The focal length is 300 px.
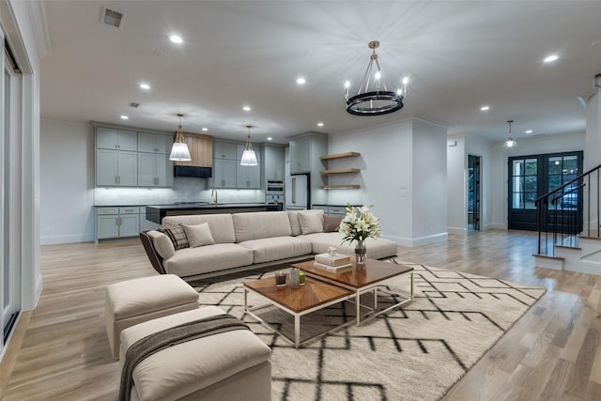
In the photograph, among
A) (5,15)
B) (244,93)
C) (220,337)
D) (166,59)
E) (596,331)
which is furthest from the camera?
(244,93)

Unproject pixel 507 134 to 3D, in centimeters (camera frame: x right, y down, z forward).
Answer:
(580, -184, 831)

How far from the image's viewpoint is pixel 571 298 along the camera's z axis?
10.5ft

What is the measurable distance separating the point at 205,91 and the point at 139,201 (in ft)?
14.4

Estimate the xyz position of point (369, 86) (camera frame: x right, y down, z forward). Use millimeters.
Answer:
(1057, -1740, 4543)

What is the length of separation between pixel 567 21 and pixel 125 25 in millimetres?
4303

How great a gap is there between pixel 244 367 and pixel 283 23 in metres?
2.93

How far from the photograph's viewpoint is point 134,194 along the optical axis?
25.2 ft

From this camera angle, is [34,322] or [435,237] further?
[435,237]

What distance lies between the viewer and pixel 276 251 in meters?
4.12

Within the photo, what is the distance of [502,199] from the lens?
30.5ft

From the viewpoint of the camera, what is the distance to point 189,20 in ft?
9.32

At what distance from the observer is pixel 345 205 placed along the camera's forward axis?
25.2ft

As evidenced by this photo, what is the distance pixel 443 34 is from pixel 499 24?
1.62 feet

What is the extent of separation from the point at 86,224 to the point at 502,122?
10.1m

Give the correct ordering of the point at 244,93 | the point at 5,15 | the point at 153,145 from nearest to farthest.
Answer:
the point at 5,15 → the point at 244,93 → the point at 153,145

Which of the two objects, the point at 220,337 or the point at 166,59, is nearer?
the point at 220,337

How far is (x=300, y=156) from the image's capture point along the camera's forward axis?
8258mm

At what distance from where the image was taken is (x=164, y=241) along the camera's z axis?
3.29 m

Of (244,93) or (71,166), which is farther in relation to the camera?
(71,166)

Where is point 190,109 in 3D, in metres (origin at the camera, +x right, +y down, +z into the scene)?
(-2.18, -1.80, 5.85)

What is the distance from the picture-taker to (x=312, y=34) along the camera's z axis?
3074 millimetres

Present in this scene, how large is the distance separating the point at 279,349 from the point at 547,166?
9.83 meters
